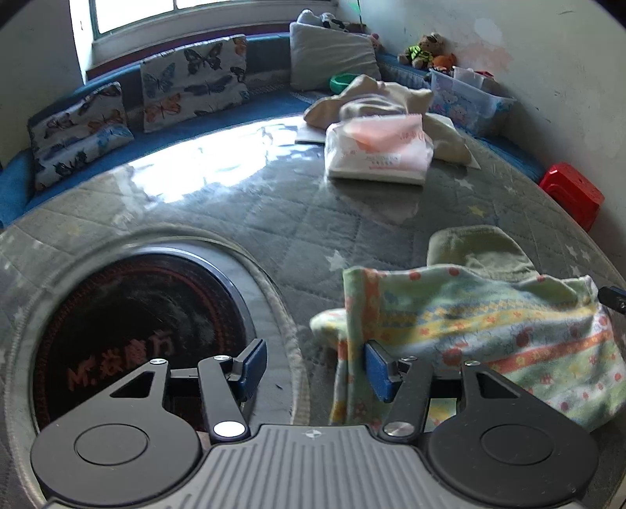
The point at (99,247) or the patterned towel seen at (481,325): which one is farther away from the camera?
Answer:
The point at (99,247) is deeper.
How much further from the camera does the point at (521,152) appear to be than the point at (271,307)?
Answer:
Approximately 0.906 meters.
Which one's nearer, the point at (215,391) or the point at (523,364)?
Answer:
Going with the point at (215,391).
